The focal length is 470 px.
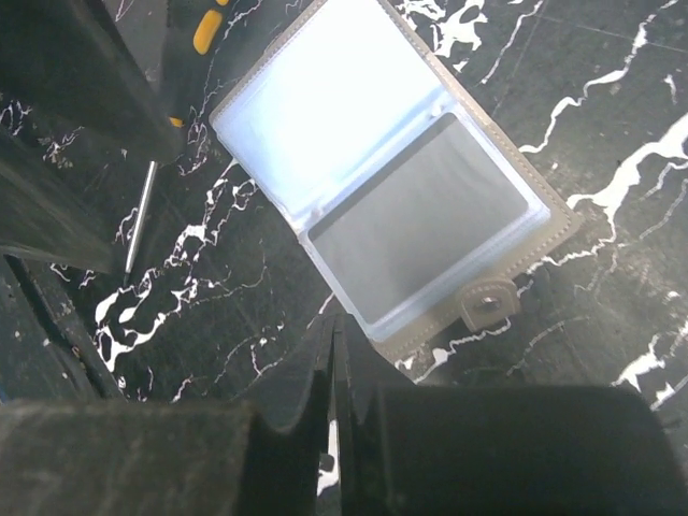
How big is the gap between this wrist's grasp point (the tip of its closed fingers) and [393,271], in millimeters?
64

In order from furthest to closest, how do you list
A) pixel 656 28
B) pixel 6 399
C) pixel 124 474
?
pixel 6 399, pixel 656 28, pixel 124 474

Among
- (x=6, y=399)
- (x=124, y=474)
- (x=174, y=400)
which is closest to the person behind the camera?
(x=124, y=474)

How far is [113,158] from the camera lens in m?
0.285

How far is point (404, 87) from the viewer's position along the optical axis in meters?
0.205

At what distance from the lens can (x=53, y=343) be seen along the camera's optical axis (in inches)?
12.22

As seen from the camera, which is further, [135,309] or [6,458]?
[135,309]

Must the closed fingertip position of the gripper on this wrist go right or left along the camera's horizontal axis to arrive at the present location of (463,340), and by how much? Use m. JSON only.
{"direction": "right", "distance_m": 0.057}

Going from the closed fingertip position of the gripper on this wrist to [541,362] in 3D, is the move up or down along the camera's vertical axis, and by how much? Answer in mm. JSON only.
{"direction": "down", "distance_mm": 24}

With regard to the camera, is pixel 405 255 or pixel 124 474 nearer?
pixel 124 474

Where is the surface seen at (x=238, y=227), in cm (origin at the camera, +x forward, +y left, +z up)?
(25.2, 5.7, 1.7)

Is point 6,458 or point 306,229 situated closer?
point 6,458

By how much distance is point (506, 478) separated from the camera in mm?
30

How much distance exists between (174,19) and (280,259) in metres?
0.134

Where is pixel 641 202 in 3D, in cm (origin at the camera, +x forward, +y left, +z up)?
(18.4, -11.8, 2.2)

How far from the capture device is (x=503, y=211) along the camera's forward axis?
7.46 inches

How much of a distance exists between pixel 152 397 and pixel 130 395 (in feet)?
0.056

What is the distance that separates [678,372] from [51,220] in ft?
0.736

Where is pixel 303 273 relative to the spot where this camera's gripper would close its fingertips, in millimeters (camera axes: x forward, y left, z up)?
(89, 17, 13)

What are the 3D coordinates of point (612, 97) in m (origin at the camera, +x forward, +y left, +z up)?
(0.188, -0.108, 0.065)

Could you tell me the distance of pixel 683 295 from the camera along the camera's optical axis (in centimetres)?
17.9

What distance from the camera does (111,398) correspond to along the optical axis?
28.8 cm

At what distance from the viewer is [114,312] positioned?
0.286 meters

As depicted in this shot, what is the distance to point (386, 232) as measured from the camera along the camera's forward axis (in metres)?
0.208

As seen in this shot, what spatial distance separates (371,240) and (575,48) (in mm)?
116

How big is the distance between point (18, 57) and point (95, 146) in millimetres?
146

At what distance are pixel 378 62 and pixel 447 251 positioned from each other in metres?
0.088
